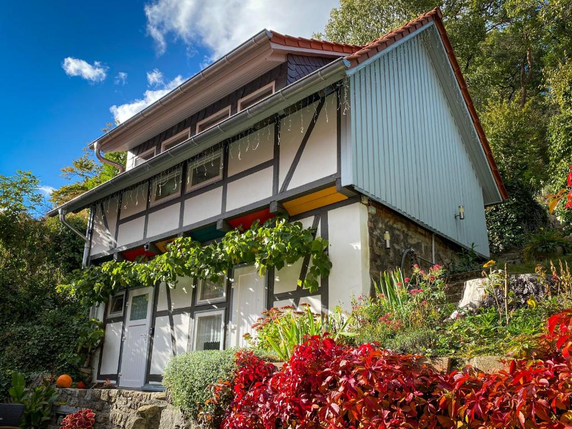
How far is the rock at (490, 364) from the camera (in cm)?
397.9
